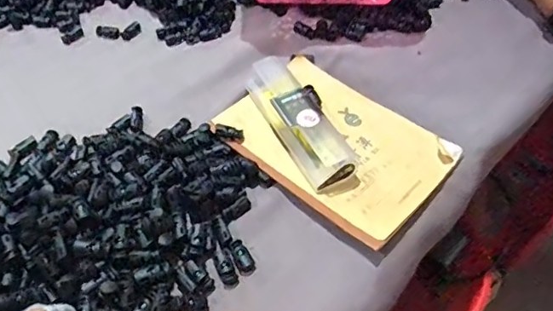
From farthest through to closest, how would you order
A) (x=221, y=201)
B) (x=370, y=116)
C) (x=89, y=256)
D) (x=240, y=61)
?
(x=240, y=61) → (x=370, y=116) → (x=221, y=201) → (x=89, y=256)

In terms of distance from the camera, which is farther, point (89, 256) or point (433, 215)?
point (433, 215)

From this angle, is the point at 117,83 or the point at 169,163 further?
the point at 117,83

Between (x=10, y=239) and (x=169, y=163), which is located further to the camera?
(x=169, y=163)

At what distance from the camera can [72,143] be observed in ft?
1.580

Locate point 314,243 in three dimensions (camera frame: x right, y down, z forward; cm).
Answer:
(3.3, 7.6, 42.4)

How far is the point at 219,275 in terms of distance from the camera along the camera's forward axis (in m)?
0.397

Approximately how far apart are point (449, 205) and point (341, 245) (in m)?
0.118

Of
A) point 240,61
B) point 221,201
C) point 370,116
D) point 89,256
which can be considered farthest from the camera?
point 240,61

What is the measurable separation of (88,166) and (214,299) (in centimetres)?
16.7

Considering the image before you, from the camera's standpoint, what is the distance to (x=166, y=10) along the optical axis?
0.604 meters

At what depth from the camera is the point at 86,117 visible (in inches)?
20.10

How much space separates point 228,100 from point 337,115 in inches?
4.58

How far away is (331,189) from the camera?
1.445 ft

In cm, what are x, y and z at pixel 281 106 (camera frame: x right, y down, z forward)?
(0.5, -4.6, 46.3)

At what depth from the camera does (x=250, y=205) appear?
43.7 centimetres

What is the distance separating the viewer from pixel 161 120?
19.82 inches

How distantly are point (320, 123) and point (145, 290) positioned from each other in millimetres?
208

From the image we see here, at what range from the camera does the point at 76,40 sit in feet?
1.930

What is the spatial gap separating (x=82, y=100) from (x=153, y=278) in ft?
0.787

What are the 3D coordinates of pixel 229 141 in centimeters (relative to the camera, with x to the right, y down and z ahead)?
(-4.5, -1.4, 47.2)

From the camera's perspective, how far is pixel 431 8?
60.7 centimetres

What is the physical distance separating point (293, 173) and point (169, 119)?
0.476ft
